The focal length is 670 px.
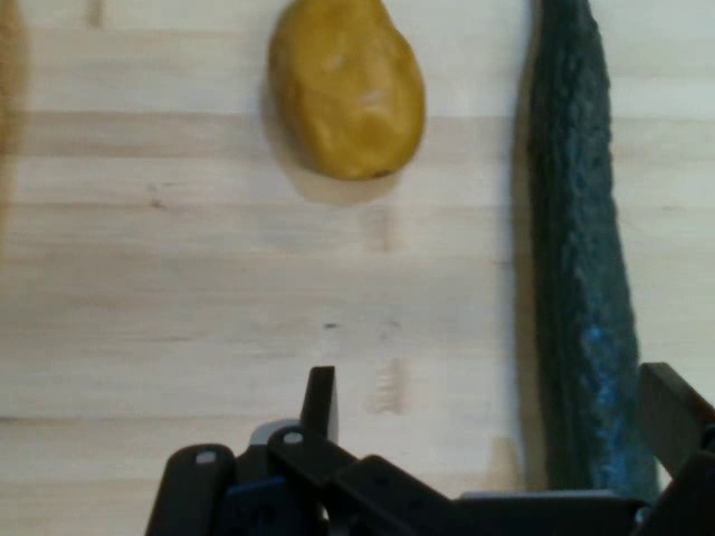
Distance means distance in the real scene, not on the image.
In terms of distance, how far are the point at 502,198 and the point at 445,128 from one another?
0.151 ft

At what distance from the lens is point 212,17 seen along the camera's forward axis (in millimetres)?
350

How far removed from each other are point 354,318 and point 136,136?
0.137m

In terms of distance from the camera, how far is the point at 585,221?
0.925 ft

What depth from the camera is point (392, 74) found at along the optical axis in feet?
0.932

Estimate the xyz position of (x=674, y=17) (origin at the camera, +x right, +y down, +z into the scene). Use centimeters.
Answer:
(16.8, -13.3, 36.3)

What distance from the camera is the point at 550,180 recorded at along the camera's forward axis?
0.296 m

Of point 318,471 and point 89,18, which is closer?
point 318,471

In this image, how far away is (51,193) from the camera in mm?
313

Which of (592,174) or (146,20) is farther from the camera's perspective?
(146,20)

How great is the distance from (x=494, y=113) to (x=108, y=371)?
0.219 m

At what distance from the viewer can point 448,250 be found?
1.032 feet

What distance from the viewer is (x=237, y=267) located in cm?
30.7

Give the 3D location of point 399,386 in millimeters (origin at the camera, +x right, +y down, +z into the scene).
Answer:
(18, 52, 291)

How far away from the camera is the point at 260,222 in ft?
1.035

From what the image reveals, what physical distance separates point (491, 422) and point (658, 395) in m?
0.136

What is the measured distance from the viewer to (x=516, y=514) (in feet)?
0.347

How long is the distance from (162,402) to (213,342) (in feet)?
0.106

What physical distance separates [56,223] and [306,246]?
113mm

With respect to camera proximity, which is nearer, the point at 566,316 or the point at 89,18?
the point at 566,316

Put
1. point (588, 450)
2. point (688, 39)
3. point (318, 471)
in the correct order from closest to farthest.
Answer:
point (318, 471) → point (588, 450) → point (688, 39)

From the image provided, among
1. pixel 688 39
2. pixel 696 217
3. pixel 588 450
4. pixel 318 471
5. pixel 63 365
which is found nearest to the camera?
pixel 318 471

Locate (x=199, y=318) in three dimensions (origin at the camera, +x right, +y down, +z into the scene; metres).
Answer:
(-0.070, 0.023, 0.298)
